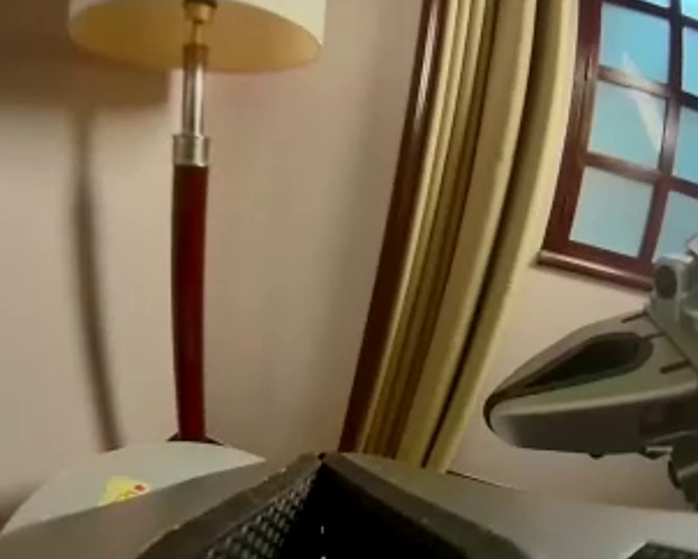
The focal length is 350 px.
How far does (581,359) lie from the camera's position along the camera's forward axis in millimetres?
173

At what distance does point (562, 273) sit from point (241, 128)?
3.272 ft

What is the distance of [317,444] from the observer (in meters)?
0.99

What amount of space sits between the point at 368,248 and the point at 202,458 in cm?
56.6

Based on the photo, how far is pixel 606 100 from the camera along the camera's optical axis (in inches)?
32.58

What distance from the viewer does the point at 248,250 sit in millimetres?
913

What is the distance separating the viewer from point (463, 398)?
827mm

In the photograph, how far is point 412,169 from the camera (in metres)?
0.74

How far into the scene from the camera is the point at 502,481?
3.778ft

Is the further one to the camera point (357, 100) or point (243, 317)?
point (243, 317)

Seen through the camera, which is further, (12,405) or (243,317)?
(243,317)

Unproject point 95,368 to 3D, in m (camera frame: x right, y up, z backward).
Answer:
(-0.628, -0.225, -0.726)

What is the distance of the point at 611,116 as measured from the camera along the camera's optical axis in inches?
32.89

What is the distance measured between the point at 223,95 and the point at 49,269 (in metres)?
0.61

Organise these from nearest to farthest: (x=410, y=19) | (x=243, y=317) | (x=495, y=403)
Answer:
1. (x=495, y=403)
2. (x=410, y=19)
3. (x=243, y=317)

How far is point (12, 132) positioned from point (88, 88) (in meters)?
0.19

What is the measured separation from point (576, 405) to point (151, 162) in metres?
0.93

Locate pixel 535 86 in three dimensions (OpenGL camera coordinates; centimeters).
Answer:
(41.5, 42.2, -67.0)

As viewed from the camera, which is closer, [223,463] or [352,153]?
[223,463]

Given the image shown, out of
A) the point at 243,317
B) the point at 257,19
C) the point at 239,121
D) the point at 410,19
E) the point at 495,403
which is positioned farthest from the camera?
the point at 243,317

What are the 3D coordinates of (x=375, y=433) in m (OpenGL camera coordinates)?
(0.084, -0.460, -0.991)

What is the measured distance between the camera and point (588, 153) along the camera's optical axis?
2.879 ft

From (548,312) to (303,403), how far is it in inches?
30.81
